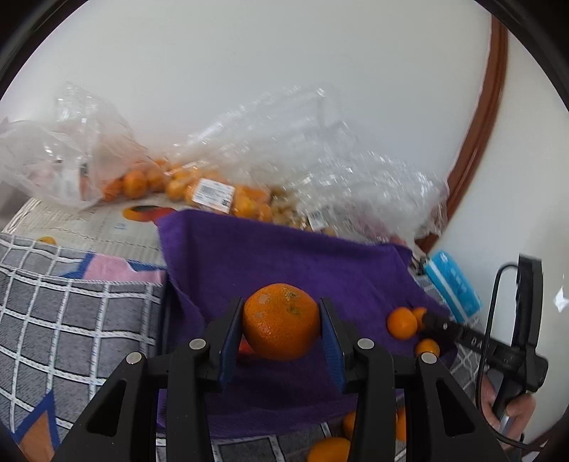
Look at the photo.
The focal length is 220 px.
Question: The point at x=337, y=92 is how far from the camera?
Answer: Roughly 0.319 m.

Question: How far is the point at x=238, y=319 from me, looking through this camera?
Answer: Estimated at 0.096 m.

Question: Camera distance of the point at x=202, y=257?
Answer: That's 0.210 m.

Question: Guess how far the point at x=145, y=210 is from the lens.
Answer: About 0.246 m from the camera.

Question: How far are the point at x=311, y=173 and the point at x=238, y=319 from each other?
Answer: Looks like 0.286 m.

Question: Which object has the greater depth, the point at x=205, y=226 or the point at x=311, y=173?
Answer: the point at x=311, y=173

Question: what's the real distance the point at x=315, y=261 to the point at x=337, y=92
Answer: That's roughly 0.313 m.

